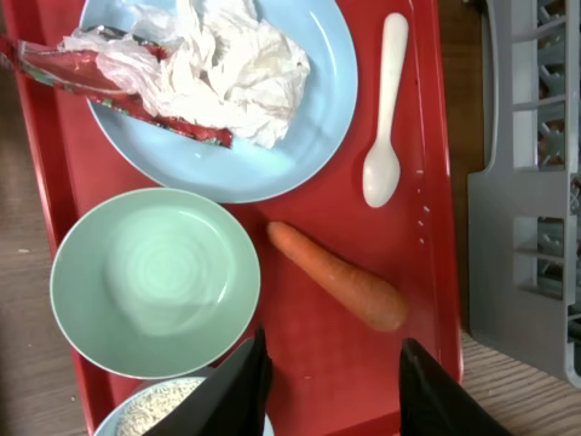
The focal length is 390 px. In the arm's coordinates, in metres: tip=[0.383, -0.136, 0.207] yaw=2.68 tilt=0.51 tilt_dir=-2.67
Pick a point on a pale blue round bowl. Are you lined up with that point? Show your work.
Pale blue round bowl: pixel (243, 175)
Where the gripper would land: (250, 255)
Offset right in the picture ≈ -0.002 m
Offset up in the picture ≈ 0.055 m
Picture right, in the arm's axes = (cos(yaw), sin(yaw)) = (cos(2.68), sin(2.68)) = (-0.895, 0.445)
Picture up, in the arm's axes = (-sin(yaw), cos(yaw)) = (-0.445, -0.895)
Move = offset right × picture right + offset up × picture up = -0.002 × (-0.895, 0.445) + 0.055 × (-0.445, -0.895) = (-0.023, -0.050) m
New position = tip + move = (0.383, -0.136) + (-0.023, -0.050) = (0.360, -0.186) m
Distance to move = √((-0.023)² + (-0.050)²) = 0.055 m
Lined up (within 0.02 m)? 0.055 ≥ 0.02, so no
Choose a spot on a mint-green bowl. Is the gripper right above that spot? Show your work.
Mint-green bowl: pixel (155, 284)
Where the gripper would land: (250, 255)
Offset right in the picture ≈ -0.063 m
Offset up in the picture ≈ -0.024 m
Picture right, in the arm's axes = (cos(yaw), sin(yaw)) = (cos(2.68), sin(2.68)) = (-0.895, 0.445)
Picture up, in the arm's axes = (-sin(yaw), cos(yaw)) = (-0.445, -0.895)
Move = offset right × picture right + offset up × picture up = -0.063 × (-0.895, 0.445) + (-0.024) × (-0.445, -0.895) = (0.067, -0.007) m
New position = tip + move = (0.383, -0.136) + (0.067, -0.007) = (0.450, -0.143) m
Distance to move = √(0.067² + (-0.007)²) = 0.067 m
Lined up (within 0.02 m)? 0.067 ≥ 0.02, so no
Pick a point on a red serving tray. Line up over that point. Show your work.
Red serving tray: pixel (335, 388)
Where the gripper would land: (250, 255)
Offset right in the picture ≈ 0.075 m
Offset up in the picture ≈ -0.122 m
Picture right, in the arm's axes = (cos(yaw), sin(yaw)) = (cos(2.68), sin(2.68)) = (-0.895, 0.445)
Picture up, in the arm's axes = (-sin(yaw), cos(yaw)) = (-0.445, -0.895)
Move = offset right × picture right + offset up × picture up = 0.075 × (-0.895, 0.445) + (-0.122) × (-0.445, -0.895) = (-0.013, 0.143) m
New position = tip + move = (0.383, -0.136) + (-0.013, 0.143) = (0.370, 0.007) m
Distance to move = √((-0.013)² + 0.143²) = 0.144 m
Already lined up (within 0.02 m)? 0.144 ≥ 0.02, so no
